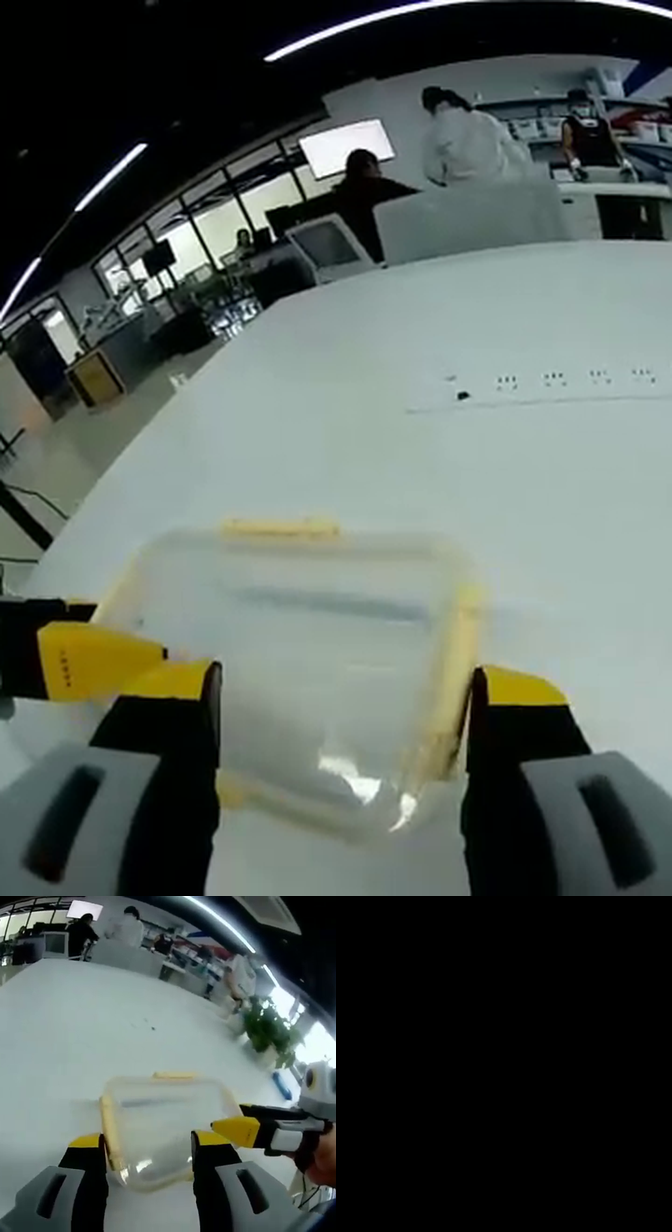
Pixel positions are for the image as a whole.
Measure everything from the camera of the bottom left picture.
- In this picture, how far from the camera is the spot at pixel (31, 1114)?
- Roughly 4.4 inches from the viewpoint.
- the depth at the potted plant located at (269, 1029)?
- 20.6 inches from the camera.
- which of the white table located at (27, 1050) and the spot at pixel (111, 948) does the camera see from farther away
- The spot at pixel (111, 948), by depth.
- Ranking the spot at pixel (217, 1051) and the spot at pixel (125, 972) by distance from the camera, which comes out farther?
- I'd go with the spot at pixel (125, 972).
